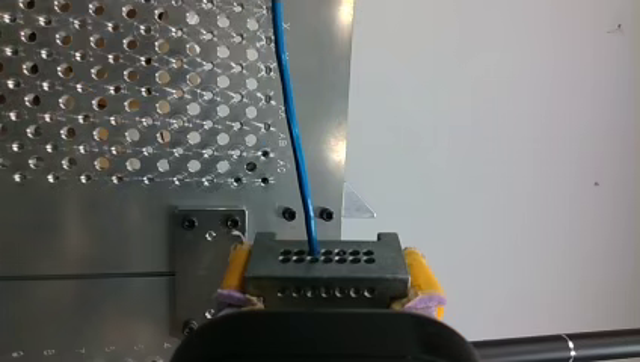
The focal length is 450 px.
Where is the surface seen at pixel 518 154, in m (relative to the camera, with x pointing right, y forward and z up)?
(0.462, 1.072, 0.092)

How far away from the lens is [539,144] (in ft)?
3.546

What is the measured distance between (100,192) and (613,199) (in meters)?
1.230

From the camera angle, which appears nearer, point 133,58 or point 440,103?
point 133,58

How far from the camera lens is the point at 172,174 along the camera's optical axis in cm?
32.0

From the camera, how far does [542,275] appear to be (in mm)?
1147

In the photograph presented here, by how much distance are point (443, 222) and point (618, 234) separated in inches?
19.76

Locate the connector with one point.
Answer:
[325,270]

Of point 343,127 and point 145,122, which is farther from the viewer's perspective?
point 343,127

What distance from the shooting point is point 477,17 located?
0.988 meters

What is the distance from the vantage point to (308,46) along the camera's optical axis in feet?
1.076

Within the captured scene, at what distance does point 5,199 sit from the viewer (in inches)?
11.81

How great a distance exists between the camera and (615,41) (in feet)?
3.568

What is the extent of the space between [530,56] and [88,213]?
1.017 m

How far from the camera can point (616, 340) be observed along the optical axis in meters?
0.471

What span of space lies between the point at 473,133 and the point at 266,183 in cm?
80.6

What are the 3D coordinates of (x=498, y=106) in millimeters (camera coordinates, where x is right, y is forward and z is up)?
(402, 1036, 199)
